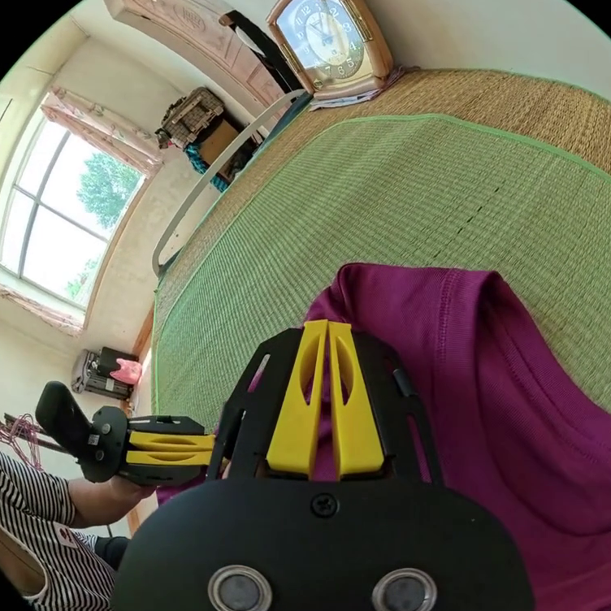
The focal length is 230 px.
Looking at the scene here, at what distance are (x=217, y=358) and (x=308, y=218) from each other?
0.233m

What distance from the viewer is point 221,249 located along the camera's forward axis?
0.478 metres

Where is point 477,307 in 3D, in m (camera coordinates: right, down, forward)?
(0.097, -0.001, 0.106)

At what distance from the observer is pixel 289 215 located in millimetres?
341

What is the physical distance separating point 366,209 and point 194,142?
2.073 m

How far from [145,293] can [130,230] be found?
0.911 metres

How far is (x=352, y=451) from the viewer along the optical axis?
0.057 meters

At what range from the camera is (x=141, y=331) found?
3.011m

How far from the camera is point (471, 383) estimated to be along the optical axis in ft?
0.343

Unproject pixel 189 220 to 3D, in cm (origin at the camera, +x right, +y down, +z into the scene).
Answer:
(-142.7, -105.8, 253.2)

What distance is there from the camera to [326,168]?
33.7cm

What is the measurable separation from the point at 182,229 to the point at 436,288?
10.056ft

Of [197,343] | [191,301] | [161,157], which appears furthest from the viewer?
[161,157]

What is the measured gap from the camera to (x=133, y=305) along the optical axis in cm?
274.4

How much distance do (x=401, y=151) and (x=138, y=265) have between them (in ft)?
10.626

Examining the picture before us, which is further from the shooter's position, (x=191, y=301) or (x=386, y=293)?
(x=191, y=301)

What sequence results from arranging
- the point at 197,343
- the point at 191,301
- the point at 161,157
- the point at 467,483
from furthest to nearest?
the point at 161,157 → the point at 191,301 → the point at 197,343 → the point at 467,483

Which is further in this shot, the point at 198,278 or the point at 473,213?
the point at 198,278

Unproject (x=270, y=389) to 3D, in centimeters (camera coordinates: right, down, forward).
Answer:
(-1.3, 3.0, 7.8)

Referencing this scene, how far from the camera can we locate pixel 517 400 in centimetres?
8.3

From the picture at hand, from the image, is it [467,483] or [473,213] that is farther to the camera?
[473,213]

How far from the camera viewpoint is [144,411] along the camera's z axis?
2281mm

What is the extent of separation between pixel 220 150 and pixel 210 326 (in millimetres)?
2000
